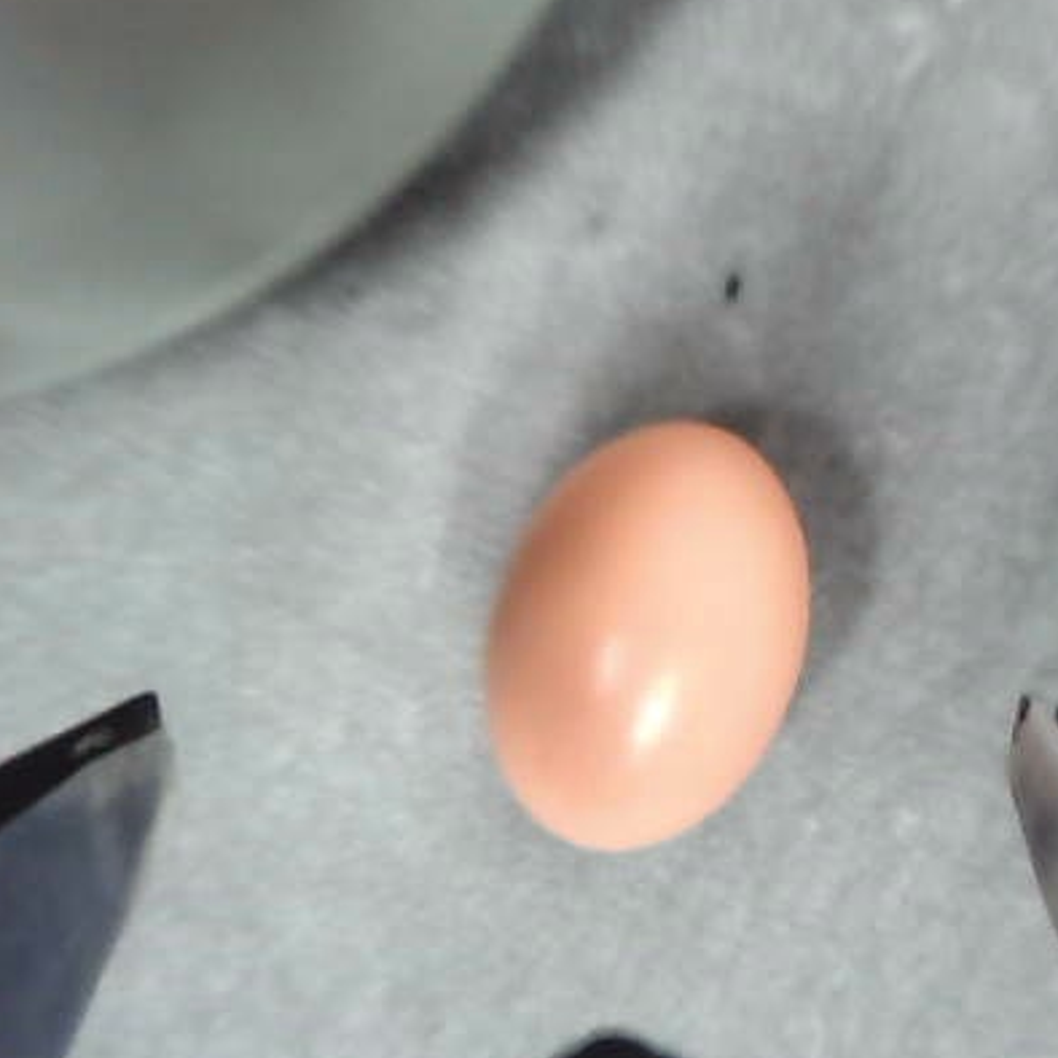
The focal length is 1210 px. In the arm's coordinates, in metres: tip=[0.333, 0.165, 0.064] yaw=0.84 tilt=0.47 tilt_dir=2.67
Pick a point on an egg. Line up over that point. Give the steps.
Egg: at (653, 627)
Going straight down, the gripper lands at: (618, 706)
Error right in the picture ≈ 0.004 m
Error up in the picture ≈ 0.010 m
Picture right, in the arm's axes = (cos(yaw), sin(yaw)) = (cos(0.84), sin(0.84)) = (0.667, 0.745)
Picture up, in the arm's axes = (-sin(yaw), cos(yaw)) = (-0.745, 0.667)
Move = error right · picture right + error up · picture up = 0.004 · (0.667, 0.745) + 0.010 · (-0.745, 0.667) = (-0.005, 0.010) m
New position = tip + move = (0.333, 0.165) + (-0.005, 0.010) = (0.328, 0.175) m
Distance to move = √((-0.005)² + 0.010²) = 0.011 m
Already lined up (within 0.02 m)? 0.011 < 0.02, so yes
